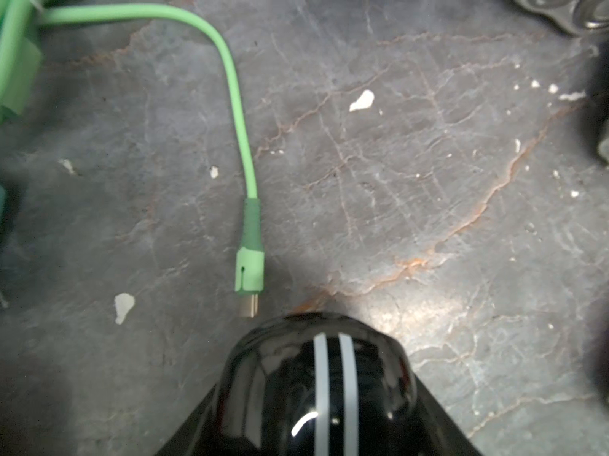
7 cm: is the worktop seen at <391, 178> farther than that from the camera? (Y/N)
Y
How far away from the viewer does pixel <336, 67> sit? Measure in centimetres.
Depth: 10 cm.
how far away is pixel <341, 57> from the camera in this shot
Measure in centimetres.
Its depth is about 10 cm.
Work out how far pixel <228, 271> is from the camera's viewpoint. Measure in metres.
Somewhere near 0.10 m.
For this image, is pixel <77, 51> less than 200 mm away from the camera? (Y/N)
Y
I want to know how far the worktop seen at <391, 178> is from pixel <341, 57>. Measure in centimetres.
My estimate is 5 cm.
